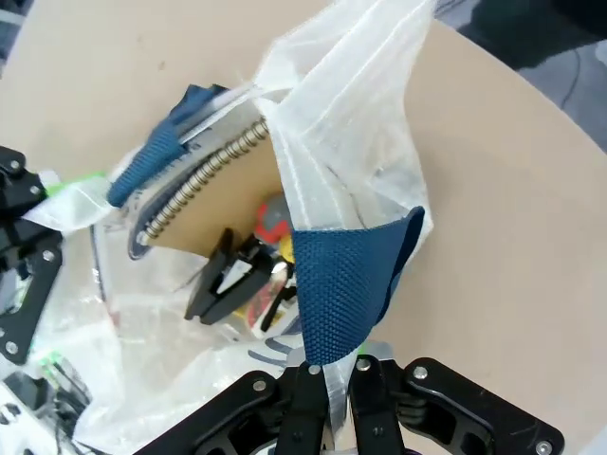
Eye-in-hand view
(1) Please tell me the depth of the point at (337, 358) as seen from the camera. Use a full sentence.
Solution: The point at (337, 358) lies at roughly 9.3 centimetres from the camera.
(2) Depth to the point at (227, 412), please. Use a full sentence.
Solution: The point at (227, 412) appears at a camera distance of 8.1 centimetres.
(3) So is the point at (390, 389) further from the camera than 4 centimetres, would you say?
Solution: Yep
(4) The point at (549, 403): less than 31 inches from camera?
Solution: Yep
